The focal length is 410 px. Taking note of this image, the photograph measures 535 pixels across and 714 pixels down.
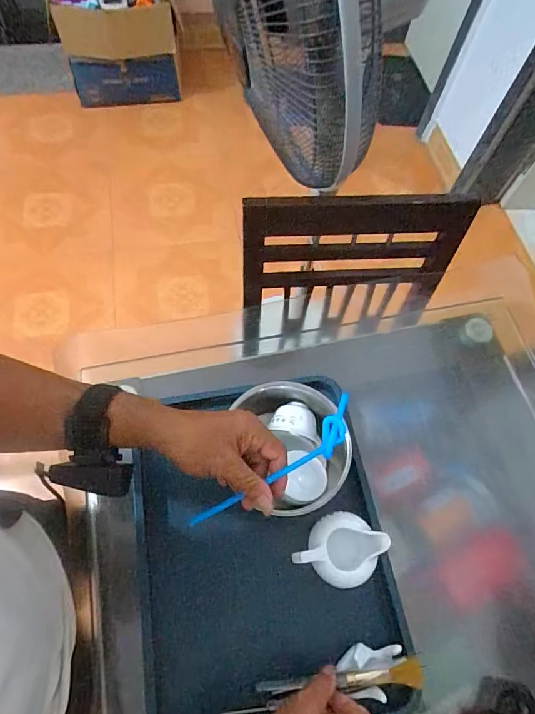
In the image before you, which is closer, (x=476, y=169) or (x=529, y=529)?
(x=529, y=529)

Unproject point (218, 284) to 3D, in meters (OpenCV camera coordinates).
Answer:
(-0.194, -0.286, 1.634)

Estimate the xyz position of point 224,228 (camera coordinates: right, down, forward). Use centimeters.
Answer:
(-18.4, -55.1, 177.3)

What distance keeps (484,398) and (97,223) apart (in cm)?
158.2

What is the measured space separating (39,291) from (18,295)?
7.6cm

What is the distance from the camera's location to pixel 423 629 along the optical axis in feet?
1.953

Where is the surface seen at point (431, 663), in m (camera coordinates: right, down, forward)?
(0.225, 0.421, 0.567)

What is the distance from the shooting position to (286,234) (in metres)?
0.592

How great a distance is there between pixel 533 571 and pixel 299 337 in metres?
0.473

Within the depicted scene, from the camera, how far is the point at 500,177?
1767 millimetres

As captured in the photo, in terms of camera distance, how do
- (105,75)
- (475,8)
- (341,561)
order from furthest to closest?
(105,75)
(475,8)
(341,561)

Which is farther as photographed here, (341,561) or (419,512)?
(419,512)

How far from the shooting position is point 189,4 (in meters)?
2.192

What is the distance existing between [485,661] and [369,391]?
1.287 ft

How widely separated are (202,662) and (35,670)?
9.25 inches

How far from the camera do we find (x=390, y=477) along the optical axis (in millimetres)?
675

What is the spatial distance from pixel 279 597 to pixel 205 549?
0.361 ft

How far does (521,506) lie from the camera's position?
0.616 metres

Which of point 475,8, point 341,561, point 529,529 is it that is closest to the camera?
point 341,561

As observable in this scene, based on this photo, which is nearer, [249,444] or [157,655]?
[249,444]

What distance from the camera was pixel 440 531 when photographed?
643mm

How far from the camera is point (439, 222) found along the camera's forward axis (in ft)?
1.973

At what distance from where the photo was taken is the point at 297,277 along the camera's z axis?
0.666m
